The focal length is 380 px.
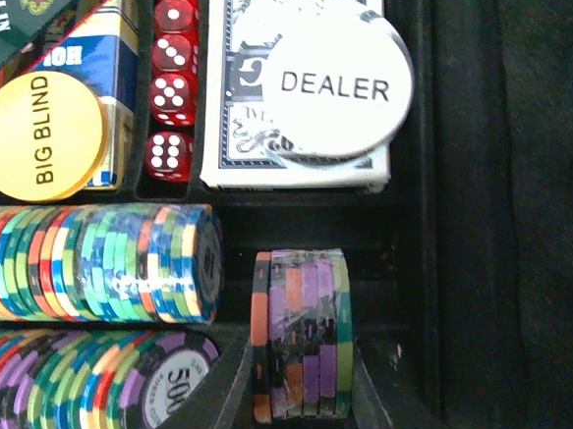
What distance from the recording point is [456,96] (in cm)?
12.2

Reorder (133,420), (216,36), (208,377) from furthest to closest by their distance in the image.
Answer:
(216,36) → (133,420) → (208,377)

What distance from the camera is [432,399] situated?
4.45 inches

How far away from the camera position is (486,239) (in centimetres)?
11.5

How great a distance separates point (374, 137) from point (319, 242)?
0.048m

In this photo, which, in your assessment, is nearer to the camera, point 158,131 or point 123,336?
point 123,336

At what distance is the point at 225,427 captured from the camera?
62 millimetres

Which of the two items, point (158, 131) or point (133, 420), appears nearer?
point (133, 420)

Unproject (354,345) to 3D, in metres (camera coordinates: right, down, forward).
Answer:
(0.015, 0.030, 0.086)

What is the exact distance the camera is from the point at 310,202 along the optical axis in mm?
137

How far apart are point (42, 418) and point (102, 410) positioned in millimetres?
18

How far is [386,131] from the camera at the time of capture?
0.120m

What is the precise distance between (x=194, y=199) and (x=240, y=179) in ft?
0.062

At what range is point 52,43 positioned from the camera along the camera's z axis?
0.466 feet

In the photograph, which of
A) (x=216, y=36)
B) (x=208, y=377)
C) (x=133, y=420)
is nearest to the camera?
(x=208, y=377)

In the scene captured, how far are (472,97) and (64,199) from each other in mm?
143

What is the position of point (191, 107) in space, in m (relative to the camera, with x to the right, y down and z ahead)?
(-0.037, -0.041, 0.149)

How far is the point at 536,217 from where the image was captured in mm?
112

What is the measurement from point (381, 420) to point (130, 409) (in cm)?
8.4

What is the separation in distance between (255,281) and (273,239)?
0.061 m

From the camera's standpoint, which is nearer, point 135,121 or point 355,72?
point 355,72

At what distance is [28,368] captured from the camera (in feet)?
0.389

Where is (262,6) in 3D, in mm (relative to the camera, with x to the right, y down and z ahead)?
(-9, -77, 142)
